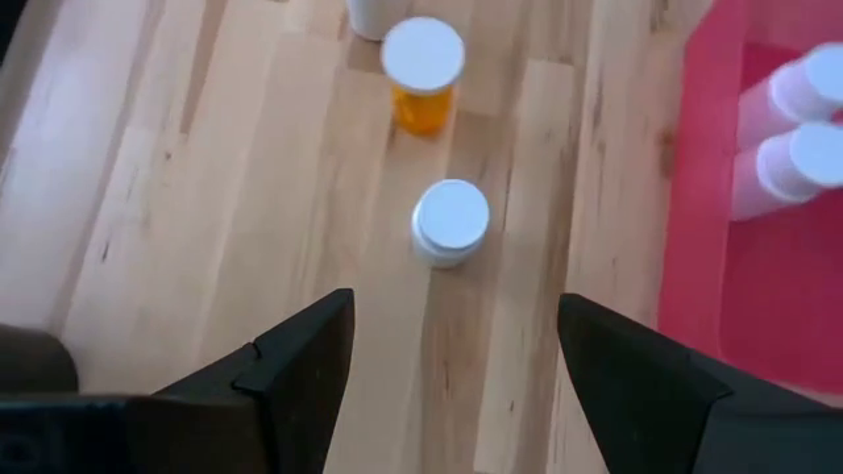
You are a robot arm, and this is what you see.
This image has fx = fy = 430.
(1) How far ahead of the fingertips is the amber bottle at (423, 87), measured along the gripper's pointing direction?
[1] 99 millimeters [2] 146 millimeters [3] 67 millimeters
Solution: 2
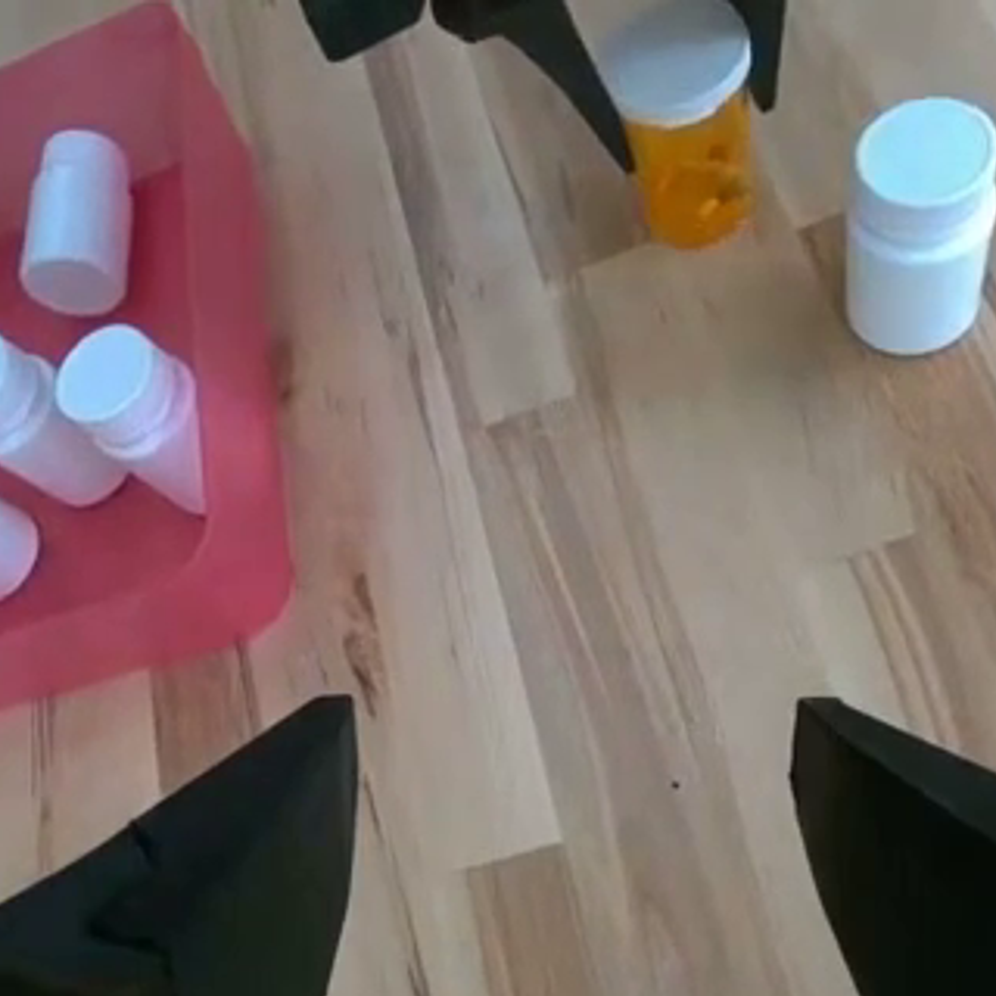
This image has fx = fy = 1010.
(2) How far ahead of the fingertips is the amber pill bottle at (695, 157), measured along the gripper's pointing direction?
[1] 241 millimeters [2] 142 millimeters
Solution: 1
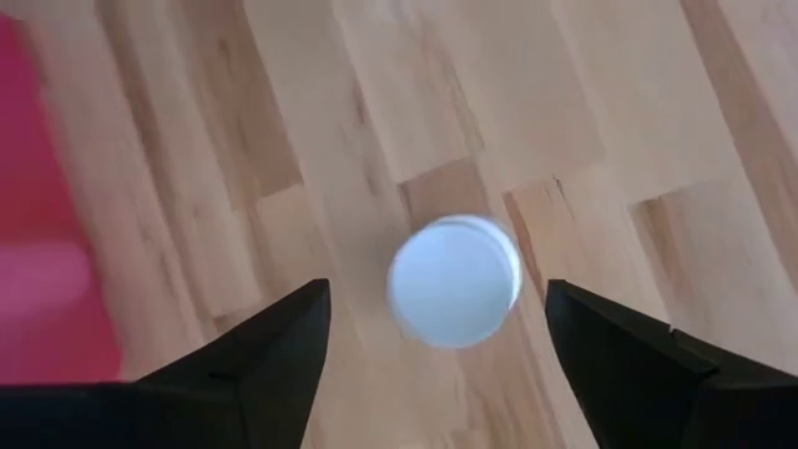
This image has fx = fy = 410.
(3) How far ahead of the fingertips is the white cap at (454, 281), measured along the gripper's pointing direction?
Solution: 6 millimeters
